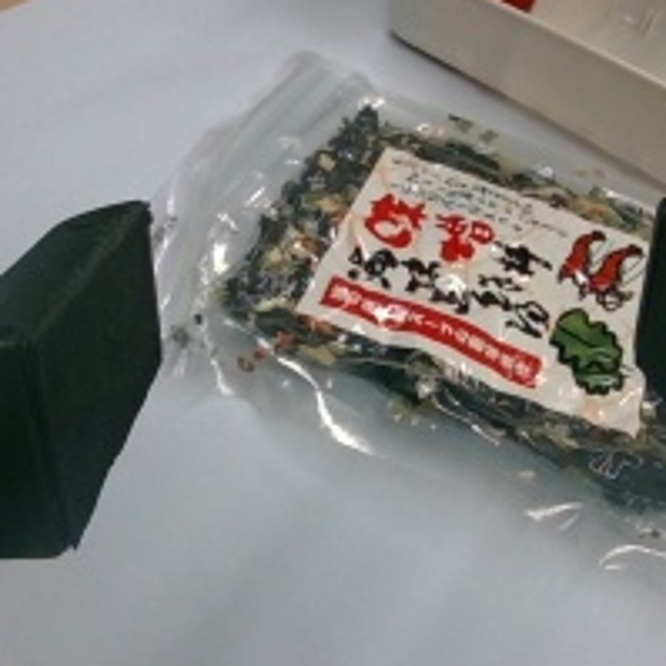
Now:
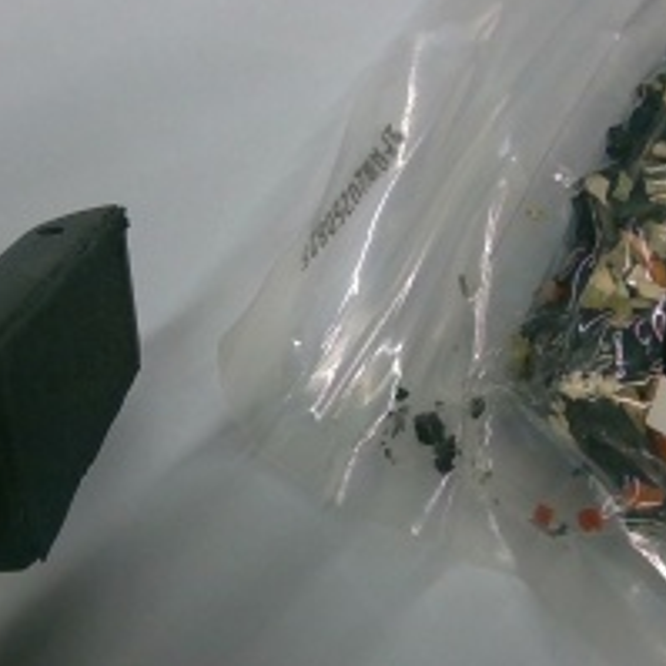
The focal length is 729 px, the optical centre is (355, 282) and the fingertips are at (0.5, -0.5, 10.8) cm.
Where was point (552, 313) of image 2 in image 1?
[241, 274]
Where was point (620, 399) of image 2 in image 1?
[283, 305]
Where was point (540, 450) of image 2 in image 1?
[235, 332]
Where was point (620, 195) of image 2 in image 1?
[286, 214]
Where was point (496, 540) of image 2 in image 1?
[223, 382]
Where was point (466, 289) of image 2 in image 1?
[199, 273]
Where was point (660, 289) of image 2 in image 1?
[310, 252]
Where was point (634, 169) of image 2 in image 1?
[296, 200]
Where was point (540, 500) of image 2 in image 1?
[238, 355]
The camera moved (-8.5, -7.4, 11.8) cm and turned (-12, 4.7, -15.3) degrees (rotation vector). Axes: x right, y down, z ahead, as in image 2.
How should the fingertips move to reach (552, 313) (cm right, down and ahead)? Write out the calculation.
In image 1: (241, 274)
Lens distortion: small
With the camera's turn undone = (241, 274) rotated by (12, -4.7, 15.3) degrees = (202, 79)
Disparity in x = 202 - 552 = -350 px
Pixels from centre = 202 - 355 = -153 px
Depth = (focal length * move right - pixels from centre * move ahead) / disparity = (729 * (-8.5) - (-153) * 11.8) / (-350) = (-6196.5 - (-1805.4)) / (-350) = -4391.1 / (-350) = 12.5 cm
Right of the camera = (x - centre x) * depth / focal length = (552 - 355) * 12.5 / 729 = 3.4 cm
Down from the camera = (y - centre y) * depth / focal length = (313 - 282) * 12.5 / 729 = 0.5 cm
From the fingertips = (right, down, depth) - fingertips = (3.4, 0.5, 12.5) - (0.5, -0.5, 10.8) = (2.9, 1.0, 1.7) cm
Would closing now pinch that exact spot? maybe
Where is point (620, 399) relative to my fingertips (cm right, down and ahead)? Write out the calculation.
In image 1: (283, 305)
Lens distortion: small
With the camera's turn undone = (283, 305) rotated by (12, -4.7, 15.3) degrees = (238, 123)
Disparity in x = 238 - 620 = -382 px
Pixels from centre = 238 - 355 = -117 px
Depth = (focal length * move right - pixels from centre * move ahead) / disparity = (729 * (-8.5) - (-117) * 11.8) / (-382) = (-6196.5 - (-1380.6)) / (-382) = -4815.9 / (-382) = 12.6 cm
Right of the camera = (x - centre x) * depth / focal length = (620 - 355) * 12.6 / 729 = 4.6 cm
Down from the camera = (y - centre y) * depth / focal length = (399 - 282) * 12.6 / 729 = 2.0 cm
From the fingertips = (right, down, depth) - fingertips = (4.6, 2.0, 12.6) - (0.5, -0.5, 10.8) = (4.1, 2.5, 1.8) cm
Would closing now pinch that exact spot? no
